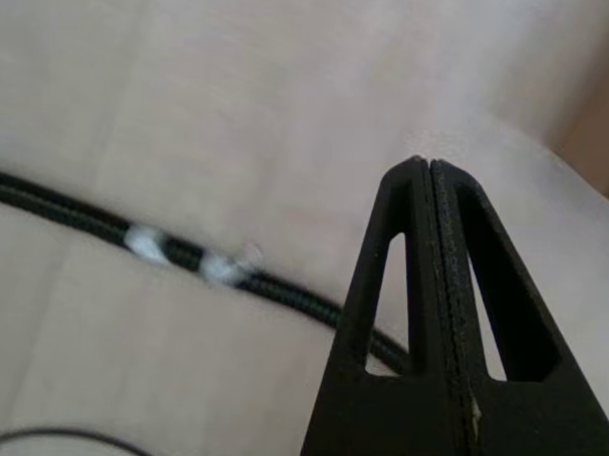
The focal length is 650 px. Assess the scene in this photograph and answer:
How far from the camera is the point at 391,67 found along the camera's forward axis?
46.2 cm

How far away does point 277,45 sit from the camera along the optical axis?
457 millimetres

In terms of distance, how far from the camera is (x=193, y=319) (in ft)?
1.777

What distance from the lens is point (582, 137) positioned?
0.464 metres

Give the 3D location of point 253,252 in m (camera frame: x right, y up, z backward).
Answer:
(-0.039, -0.019, -0.518)

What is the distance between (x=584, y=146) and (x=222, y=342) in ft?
1.066

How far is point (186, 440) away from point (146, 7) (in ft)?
1.190

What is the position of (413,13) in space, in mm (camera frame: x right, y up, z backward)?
(77, 151, -448)

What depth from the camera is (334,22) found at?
45.1cm

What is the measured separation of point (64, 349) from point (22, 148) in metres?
0.168

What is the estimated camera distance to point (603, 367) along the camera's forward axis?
56.3 centimetres

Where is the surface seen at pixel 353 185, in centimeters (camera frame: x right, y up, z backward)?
(3.8, 3.2, -49.6)

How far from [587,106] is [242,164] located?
0.261 metres

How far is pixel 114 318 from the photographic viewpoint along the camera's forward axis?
21.29 inches

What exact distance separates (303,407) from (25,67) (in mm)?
347

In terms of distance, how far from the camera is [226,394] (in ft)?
1.870

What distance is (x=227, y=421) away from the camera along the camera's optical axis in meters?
0.581

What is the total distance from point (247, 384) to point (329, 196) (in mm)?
183
